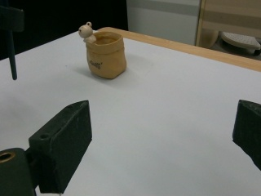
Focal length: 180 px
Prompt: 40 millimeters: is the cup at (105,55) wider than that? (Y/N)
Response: Y

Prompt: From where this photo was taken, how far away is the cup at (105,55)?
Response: 337 millimeters

